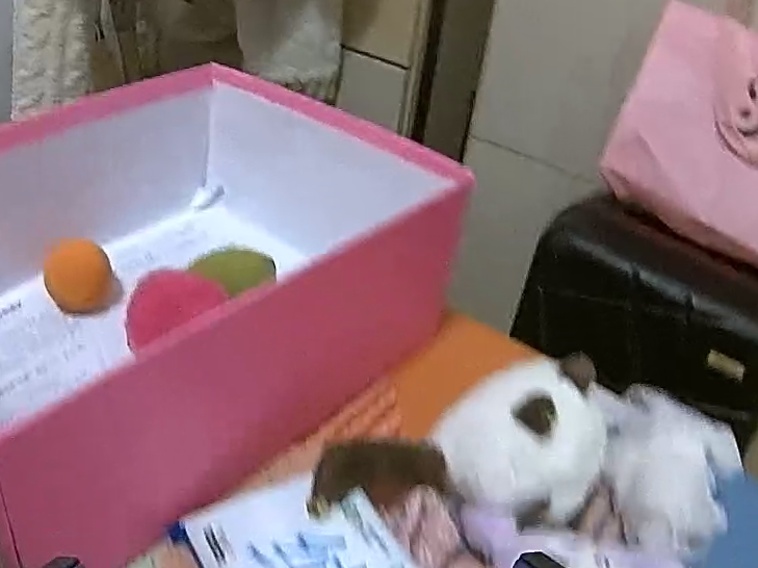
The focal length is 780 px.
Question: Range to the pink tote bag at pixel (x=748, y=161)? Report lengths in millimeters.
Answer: 774

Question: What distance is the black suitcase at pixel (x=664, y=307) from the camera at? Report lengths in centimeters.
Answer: 83.8

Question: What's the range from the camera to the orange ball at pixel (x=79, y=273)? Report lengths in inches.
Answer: 17.0

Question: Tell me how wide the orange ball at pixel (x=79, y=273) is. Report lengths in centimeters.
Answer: 4.1

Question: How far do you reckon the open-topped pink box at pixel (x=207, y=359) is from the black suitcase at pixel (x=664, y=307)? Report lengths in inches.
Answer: 28.6

